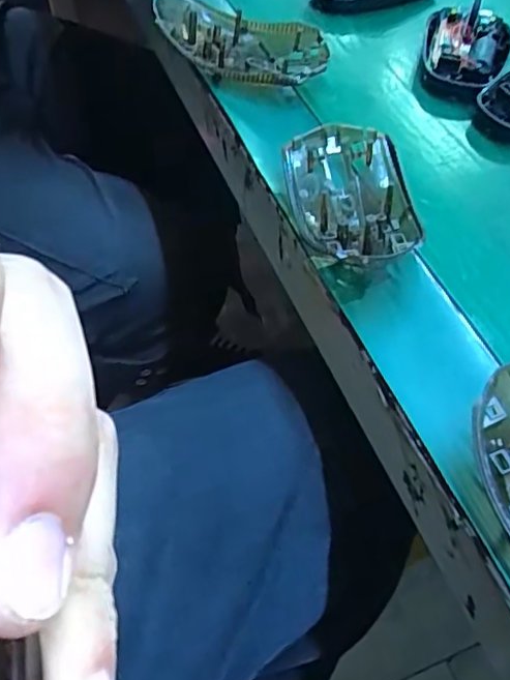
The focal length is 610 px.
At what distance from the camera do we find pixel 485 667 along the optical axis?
0.830m

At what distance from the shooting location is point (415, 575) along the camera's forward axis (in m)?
0.934

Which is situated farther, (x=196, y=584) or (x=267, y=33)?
(x=267, y=33)

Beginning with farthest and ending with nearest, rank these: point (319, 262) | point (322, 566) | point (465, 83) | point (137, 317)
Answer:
point (137, 317)
point (465, 83)
point (322, 566)
point (319, 262)

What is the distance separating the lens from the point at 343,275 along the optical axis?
0.974 feet

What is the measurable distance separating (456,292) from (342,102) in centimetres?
14.9

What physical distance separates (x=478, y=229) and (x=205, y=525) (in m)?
0.209

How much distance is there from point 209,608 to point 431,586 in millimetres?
723

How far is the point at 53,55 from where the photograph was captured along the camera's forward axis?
830 mm

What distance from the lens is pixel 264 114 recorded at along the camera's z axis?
377 millimetres

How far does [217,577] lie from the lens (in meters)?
0.301

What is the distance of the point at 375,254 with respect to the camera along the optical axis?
0.990 feet

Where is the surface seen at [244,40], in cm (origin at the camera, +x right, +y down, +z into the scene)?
(-0.7, -20.0, 40.6)

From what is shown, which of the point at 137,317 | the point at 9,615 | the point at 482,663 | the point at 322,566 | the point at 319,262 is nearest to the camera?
the point at 9,615

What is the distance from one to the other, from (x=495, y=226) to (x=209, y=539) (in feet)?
0.725

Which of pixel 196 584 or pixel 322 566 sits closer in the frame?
pixel 196 584

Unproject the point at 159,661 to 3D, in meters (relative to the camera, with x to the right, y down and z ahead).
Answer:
(-0.047, 0.158, 0.297)

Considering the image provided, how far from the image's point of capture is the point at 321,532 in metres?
0.321

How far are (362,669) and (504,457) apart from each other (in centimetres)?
77.4

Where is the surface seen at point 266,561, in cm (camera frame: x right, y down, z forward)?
(0.6, 11.3, 30.8)

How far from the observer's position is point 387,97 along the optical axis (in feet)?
1.229

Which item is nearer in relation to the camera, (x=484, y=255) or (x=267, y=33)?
(x=484, y=255)

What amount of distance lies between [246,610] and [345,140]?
25.6 cm
